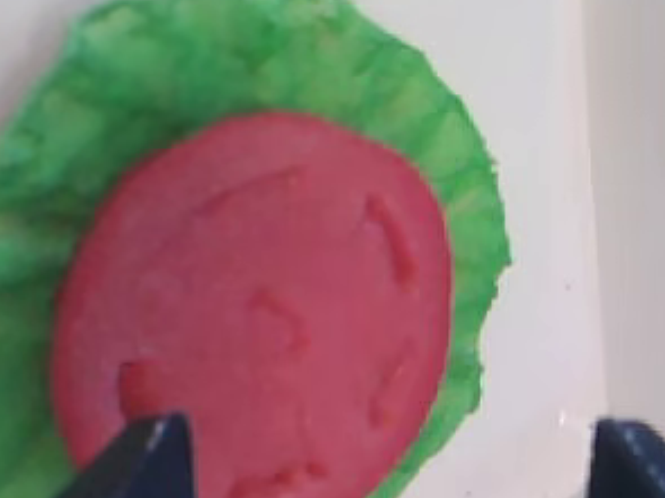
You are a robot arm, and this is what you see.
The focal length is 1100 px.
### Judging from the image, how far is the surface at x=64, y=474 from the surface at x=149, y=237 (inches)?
Roughly 2 in in a straight line.

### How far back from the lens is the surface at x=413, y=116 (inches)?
Roughly 8 in from the viewpoint.

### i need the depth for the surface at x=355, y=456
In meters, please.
About 0.21 m from the camera.

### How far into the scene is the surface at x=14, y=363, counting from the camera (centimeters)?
Estimated at 18 cm.

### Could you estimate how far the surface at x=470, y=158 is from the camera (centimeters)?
Somewhere near 23 cm.

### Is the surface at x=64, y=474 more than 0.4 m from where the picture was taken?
No

